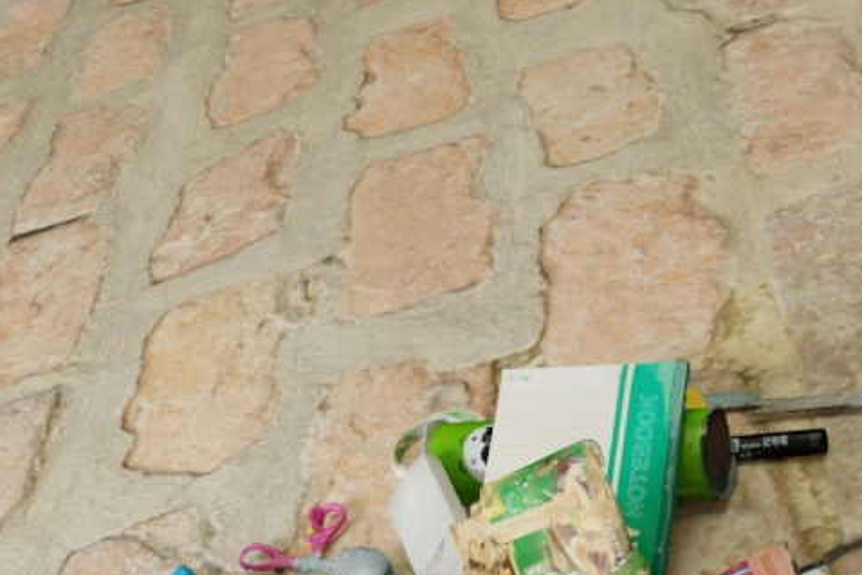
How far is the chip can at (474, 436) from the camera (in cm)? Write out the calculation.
Opposite edges: (392, 451), (733, 445)
Actual size across the line of sight ≈ 25.8 cm
Size in pixels = √((733 − 392)² + (451 − 445)²) = 341 px
Focal length ≈ 1650 px
Depth = focal length × actual size ÷ size in pixels = 1650 × 25.8 ÷ 341 = 124.8 cm
